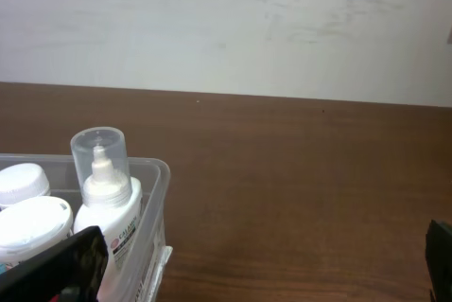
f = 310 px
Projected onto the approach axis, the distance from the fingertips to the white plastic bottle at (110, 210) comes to 8.4 cm.
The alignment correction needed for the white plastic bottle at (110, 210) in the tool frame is 9.2 cm to the left and 5.7 cm down.
